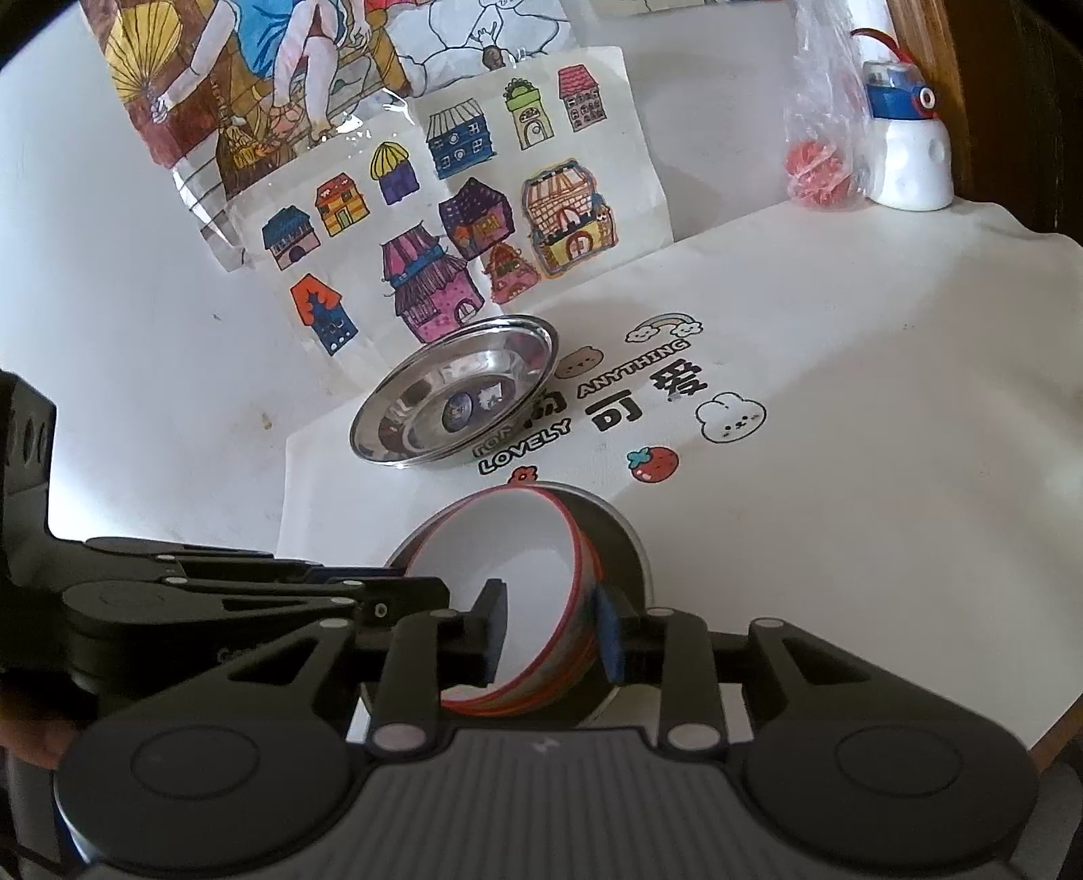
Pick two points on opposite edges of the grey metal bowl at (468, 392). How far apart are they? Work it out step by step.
Real size ≈ 16.4 cm
Edges: (354, 450), (557, 349)
Size in pixels = √((557 − 354)² + (450 − 349)²) = 227 px
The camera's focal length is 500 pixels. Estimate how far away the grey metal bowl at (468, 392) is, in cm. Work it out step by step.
Depth = focal length × real size ÷ size in pixels = 500 × 16.4 ÷ 227 = 36.1 cm
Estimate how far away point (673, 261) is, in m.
0.446
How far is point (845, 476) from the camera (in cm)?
22.4
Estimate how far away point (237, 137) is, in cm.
30.0
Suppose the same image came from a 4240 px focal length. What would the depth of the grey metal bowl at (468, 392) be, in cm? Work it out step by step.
Depth = focal length × real size ÷ size in pixels = 4240 × 16.4 ÷ 227 = 306.3 cm
